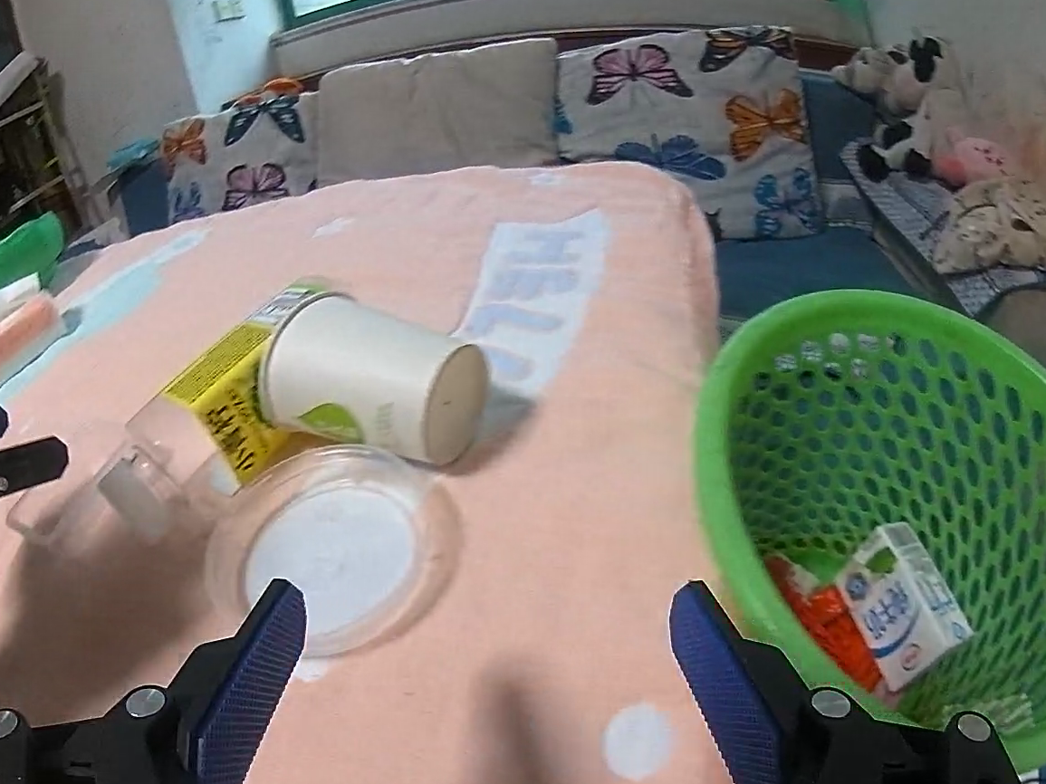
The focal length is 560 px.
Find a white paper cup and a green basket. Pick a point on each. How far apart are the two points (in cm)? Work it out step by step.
White paper cup: at (349, 373), depth ≈ 22.1 cm
Green basket: at (852, 414), depth ≈ 31.0 cm
Difference in the image plane ≈ 29.6 cm
Depth difference = 31.0 - 22.1 = 8.9 cm
Total distance = √(difference in the image plane² + depth difference²) = √(29.6² + 8.9²) = 30.9 cm
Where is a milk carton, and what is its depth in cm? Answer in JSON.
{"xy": [907, 614], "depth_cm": 28.2}
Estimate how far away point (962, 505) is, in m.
0.279
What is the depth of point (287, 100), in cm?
113.7
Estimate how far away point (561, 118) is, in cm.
103.4
